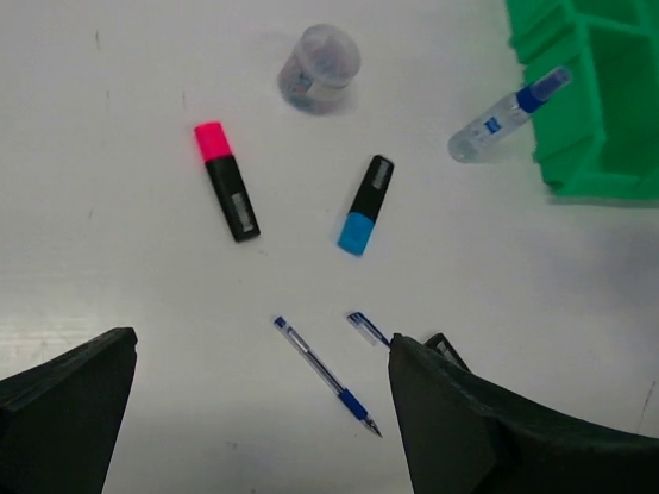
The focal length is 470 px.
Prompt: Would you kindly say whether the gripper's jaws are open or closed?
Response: Open

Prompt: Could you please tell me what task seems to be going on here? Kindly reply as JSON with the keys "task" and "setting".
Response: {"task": "apparently picking up or sorting small items such as pens and highlighters", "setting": "a white surface"}

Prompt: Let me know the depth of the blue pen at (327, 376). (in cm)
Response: ~39.9 centimeters

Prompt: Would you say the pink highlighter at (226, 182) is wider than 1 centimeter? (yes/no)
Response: yes

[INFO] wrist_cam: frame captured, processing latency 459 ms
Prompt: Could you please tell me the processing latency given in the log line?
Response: 459 ms

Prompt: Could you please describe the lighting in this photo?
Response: Rather dim and uneven

